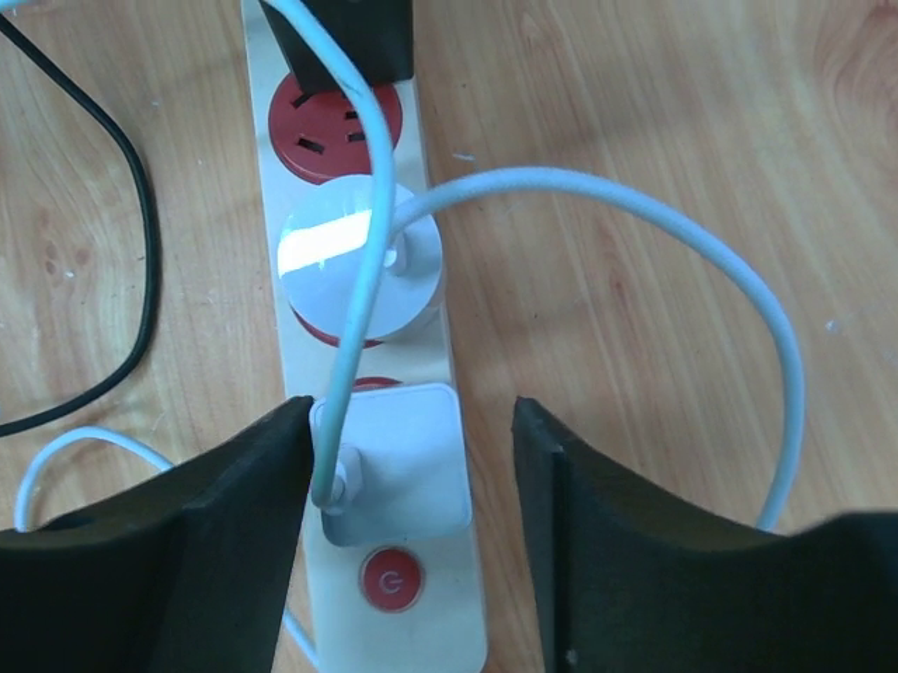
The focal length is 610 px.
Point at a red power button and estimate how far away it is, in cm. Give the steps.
Pixel: (390, 574)
Endpoints: (361, 580), (421, 580)
Apparent size = 421 − 361 = 60 px
Real size ≈ 1.6 cm
Distance from the camera = focal length × real size ÷ apparent size = 610 × 1.6 ÷ 60 = 16.3 cm
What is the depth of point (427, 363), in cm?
16.0
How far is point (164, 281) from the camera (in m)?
0.20
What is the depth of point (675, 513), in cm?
7.8
